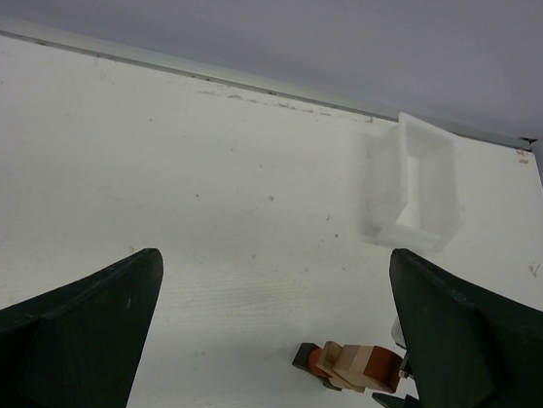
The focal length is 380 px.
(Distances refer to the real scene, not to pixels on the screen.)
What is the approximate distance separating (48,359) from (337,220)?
482mm

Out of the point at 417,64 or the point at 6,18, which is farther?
the point at 417,64

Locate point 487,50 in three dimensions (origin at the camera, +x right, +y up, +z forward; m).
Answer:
(0.318, 0.227, 0.541)

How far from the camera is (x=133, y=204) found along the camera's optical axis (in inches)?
17.28

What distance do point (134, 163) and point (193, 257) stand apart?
0.130m

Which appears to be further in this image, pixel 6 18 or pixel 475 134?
pixel 475 134

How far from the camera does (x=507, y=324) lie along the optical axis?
0.068 metres

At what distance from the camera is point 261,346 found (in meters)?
0.447

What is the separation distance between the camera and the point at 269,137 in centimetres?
53.9

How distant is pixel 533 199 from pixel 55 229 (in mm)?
850

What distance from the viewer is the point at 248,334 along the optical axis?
446 millimetres

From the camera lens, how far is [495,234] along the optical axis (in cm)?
67.6

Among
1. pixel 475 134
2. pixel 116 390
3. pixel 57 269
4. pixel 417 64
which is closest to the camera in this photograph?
pixel 116 390

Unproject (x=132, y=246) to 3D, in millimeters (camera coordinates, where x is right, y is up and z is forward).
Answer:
(-152, -47, 425)

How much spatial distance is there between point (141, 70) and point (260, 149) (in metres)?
0.181

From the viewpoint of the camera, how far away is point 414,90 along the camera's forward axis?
2.069 feet

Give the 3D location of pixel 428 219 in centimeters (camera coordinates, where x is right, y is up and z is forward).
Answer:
(25.4, -2.5, 59.8)

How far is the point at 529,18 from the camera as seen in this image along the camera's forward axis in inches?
19.07

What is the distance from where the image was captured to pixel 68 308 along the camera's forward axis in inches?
3.70

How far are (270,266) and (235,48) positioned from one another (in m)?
0.301

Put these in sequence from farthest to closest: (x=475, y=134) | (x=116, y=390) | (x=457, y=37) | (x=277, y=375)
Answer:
(x=475, y=134) → (x=457, y=37) → (x=277, y=375) → (x=116, y=390)

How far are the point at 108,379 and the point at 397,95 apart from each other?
64.4 cm

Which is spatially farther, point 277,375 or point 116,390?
point 277,375
